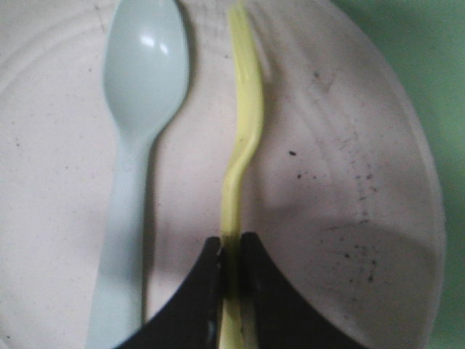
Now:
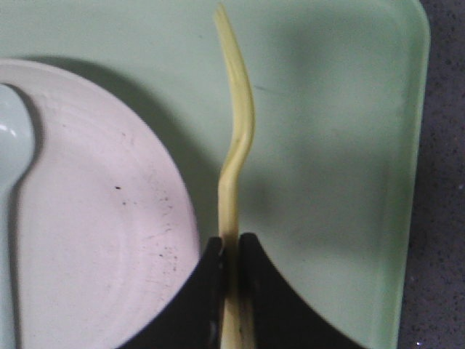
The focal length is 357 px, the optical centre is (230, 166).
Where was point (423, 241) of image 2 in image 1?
out of view
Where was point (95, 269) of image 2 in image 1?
hidden
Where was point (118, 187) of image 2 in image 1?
[292, 153]
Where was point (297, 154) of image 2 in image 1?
out of view
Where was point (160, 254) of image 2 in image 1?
[347, 254]
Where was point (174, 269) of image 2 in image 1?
[370, 278]
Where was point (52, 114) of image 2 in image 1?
[213, 38]
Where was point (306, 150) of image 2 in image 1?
out of view
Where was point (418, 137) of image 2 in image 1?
out of view
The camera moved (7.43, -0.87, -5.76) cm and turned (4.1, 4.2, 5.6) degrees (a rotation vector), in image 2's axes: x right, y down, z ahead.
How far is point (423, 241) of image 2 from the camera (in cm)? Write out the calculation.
Same point in image 1: out of view, so can't triangulate
Estimated depth ≈ 19.7 cm
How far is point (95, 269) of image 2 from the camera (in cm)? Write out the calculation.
Same point in image 1: hidden, so can't triangulate
Estimated depth ≈ 19.4 cm
